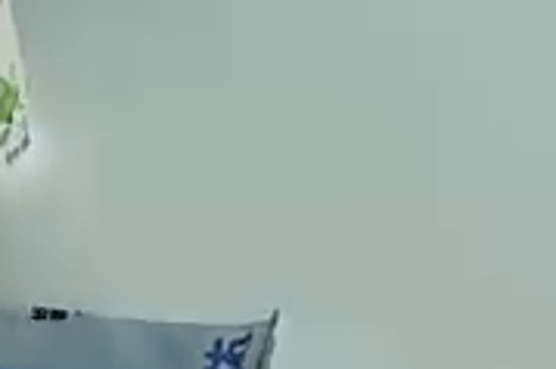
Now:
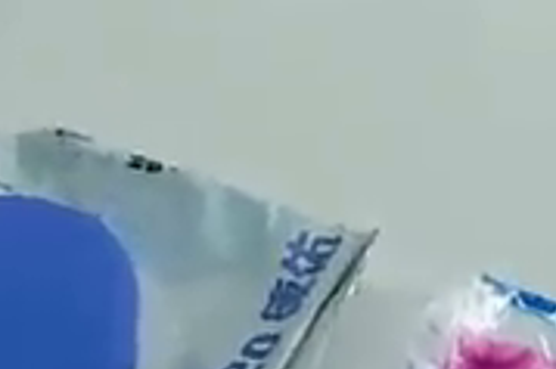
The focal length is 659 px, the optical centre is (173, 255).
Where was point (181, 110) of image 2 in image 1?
[399, 215]
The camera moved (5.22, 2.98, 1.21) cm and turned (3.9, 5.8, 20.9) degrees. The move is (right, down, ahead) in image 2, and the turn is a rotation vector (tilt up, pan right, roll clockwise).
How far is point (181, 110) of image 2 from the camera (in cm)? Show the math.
Match in image 1: (399, 215)
Lens distortion: too large to triangulate
Depth: about 24.3 cm
